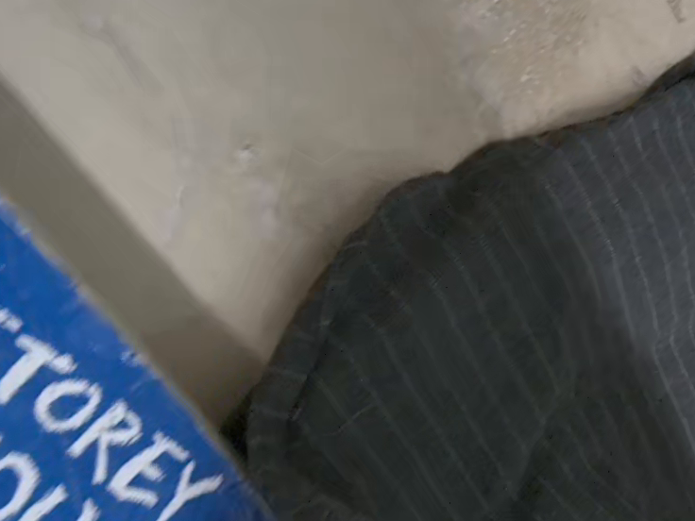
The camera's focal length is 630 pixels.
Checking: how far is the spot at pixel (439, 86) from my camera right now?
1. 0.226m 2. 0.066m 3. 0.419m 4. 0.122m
1.
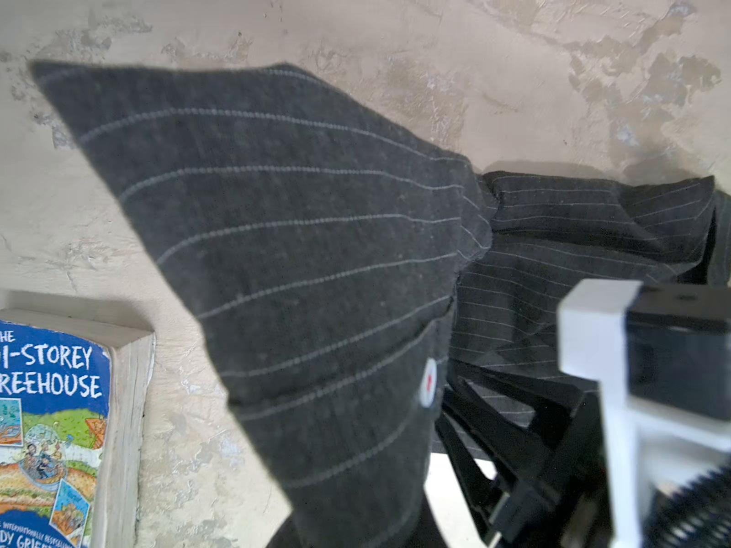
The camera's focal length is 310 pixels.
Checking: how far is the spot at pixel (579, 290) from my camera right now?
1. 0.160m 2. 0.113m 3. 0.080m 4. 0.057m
2.
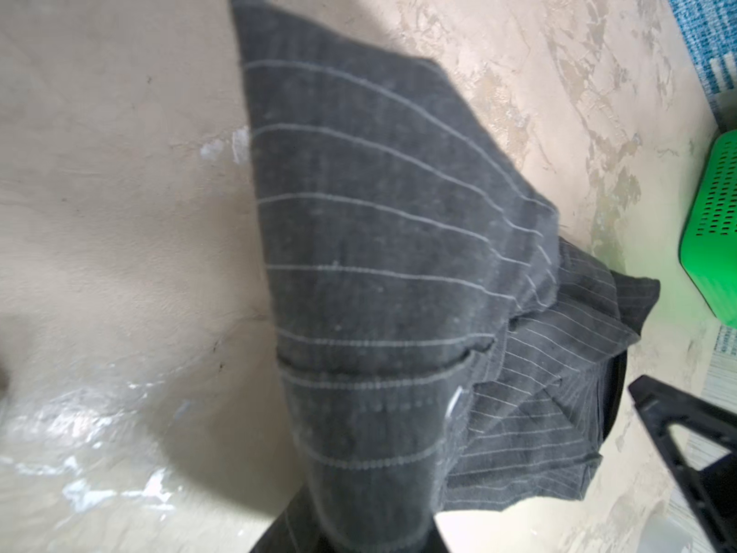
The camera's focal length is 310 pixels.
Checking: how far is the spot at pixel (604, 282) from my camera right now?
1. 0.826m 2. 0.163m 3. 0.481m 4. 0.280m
4.
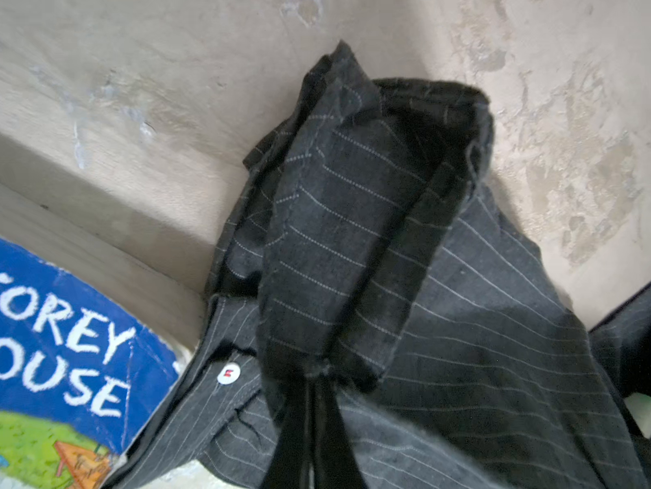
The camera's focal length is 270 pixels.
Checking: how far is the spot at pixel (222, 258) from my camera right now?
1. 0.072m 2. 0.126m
2.
